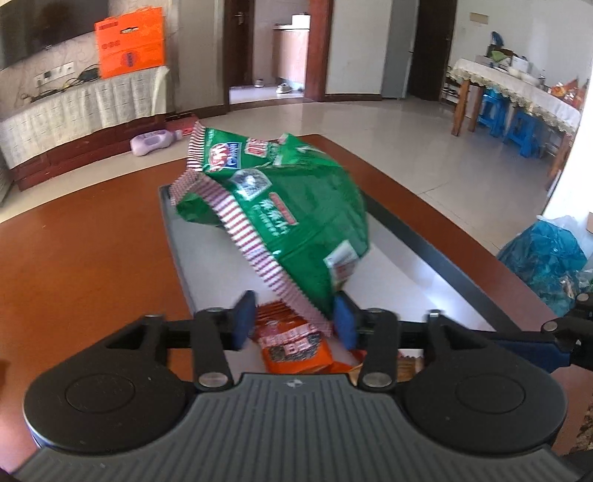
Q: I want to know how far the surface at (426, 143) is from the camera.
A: About 6.1 feet from the camera.
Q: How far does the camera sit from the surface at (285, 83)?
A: Its depth is about 9.7 feet.
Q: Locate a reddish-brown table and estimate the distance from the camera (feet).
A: (85, 252), 0.7 feet
